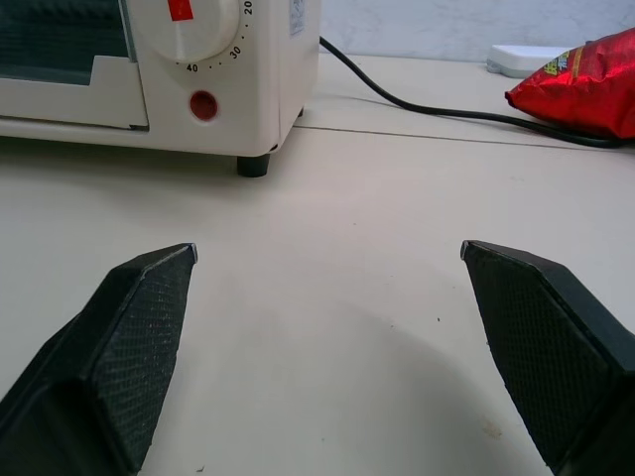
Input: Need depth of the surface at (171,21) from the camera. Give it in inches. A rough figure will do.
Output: 6 inches
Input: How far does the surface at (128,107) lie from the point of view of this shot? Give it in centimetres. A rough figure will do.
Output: 18 centimetres
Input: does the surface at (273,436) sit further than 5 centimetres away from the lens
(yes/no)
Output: Yes
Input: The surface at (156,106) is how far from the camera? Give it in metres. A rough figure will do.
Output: 0.18 metres
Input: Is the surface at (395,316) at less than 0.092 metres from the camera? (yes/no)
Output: No
